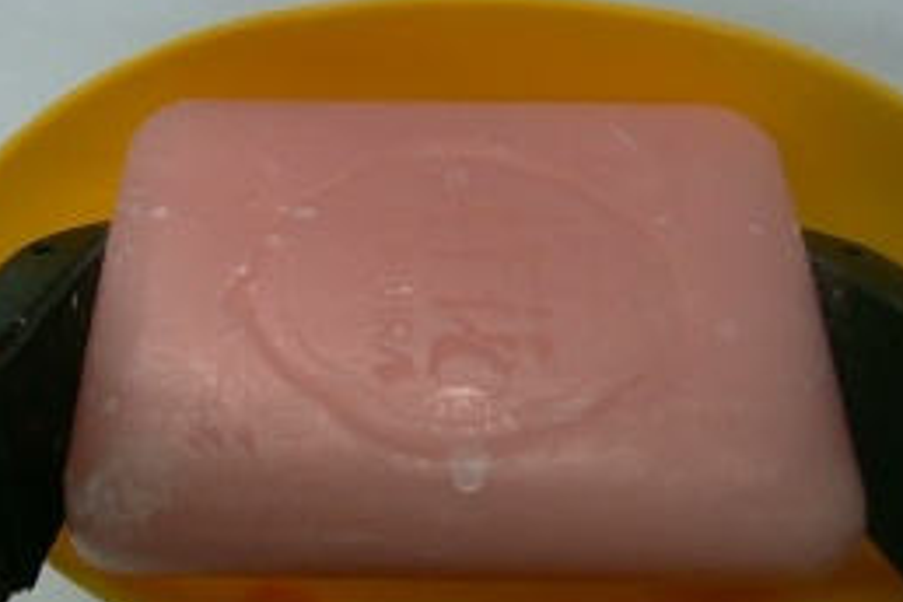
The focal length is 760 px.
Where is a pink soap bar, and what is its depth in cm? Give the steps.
Position in the image: (460, 351)
Edge pixels: (465, 106), (465, 572)
Span in pixels = 572 - 106 = 466 px
Actual span ≈ 4.6 cm
Depth = focal length × actual span / span in pixels = 760 × 4.6 / 466 = 7.5 cm
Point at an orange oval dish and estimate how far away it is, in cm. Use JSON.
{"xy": [883, 166], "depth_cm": 8.6}
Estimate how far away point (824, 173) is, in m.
0.08
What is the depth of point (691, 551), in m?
0.07
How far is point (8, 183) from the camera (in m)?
0.10
